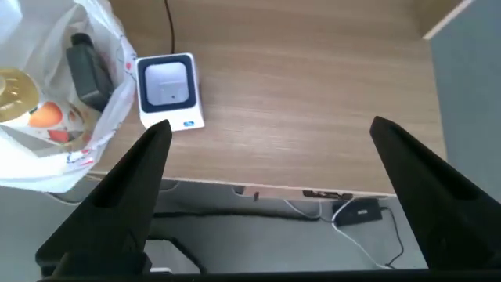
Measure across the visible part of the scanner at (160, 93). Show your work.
Physical size ≈ 9.3 cm
Endpoints: (138, 96), (198, 89)
Size in the image = √((198 - 138)² + (96 - 89)²) = 60 px
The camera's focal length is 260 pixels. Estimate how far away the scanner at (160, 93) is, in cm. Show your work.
Depth = focal length · physical size / size in the image = 260 · 9.3 / 60 = 40.3 cm
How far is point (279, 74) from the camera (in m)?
0.50
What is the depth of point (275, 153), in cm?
45.5
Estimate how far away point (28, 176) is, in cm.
32.9
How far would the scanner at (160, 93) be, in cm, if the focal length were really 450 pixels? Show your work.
Depth = focal length · physical size / size in the image = 450 · 9.3 / 60 = 69.8 cm
